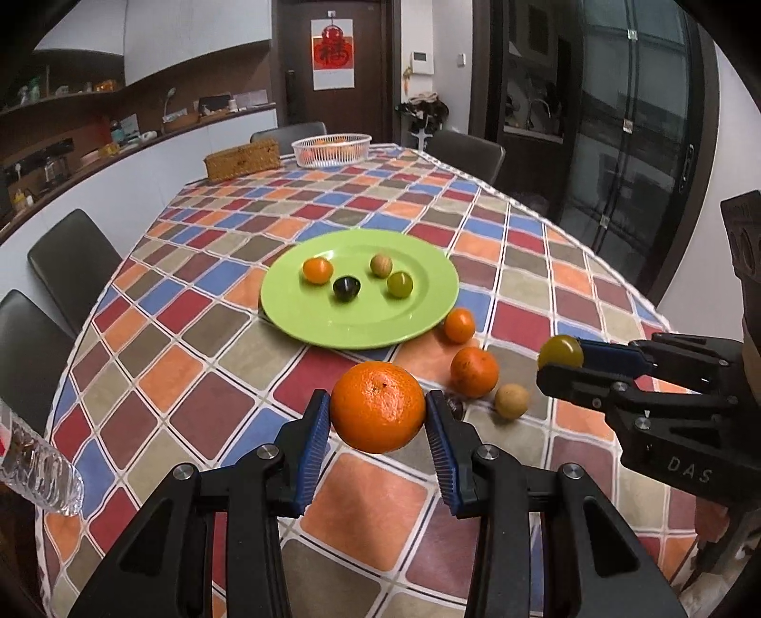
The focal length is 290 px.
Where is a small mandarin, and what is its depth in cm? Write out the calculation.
Pixel: (459, 324)
Edge pixels: (447, 338), (472, 314)
Size in the image = √((472 - 447)² + (338 - 314)²) = 35 px
Physical size ≈ 3.2 cm
Distance from the camera = focal length × physical size / size in the image = 290 × 3.2 / 35 = 26.5 cm
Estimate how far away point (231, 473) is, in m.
0.068
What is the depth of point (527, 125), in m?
2.084
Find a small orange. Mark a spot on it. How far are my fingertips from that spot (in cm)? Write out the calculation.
Where the fingertips would meet: pixel (376, 399), depth ≈ 13.1 cm
Small orange: pixel (317, 270), depth ≈ 31.6 cm
Forward = object depth - fingertip depth = 31.6 - 13.1 = 18.5 cm
Right of the fingertips ≈ -6.5 cm
Down from the fingertips ≈ -9.3 cm
Total distance = √(forward² + right² + down²) = √(18.5² + (-6.5)² + (-9.3)²) = 21.7 cm
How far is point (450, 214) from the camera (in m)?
0.497
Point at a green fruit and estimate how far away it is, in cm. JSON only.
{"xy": [400, 284], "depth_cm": 30.2}
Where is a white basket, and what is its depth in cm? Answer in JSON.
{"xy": [332, 150], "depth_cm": 75.9}
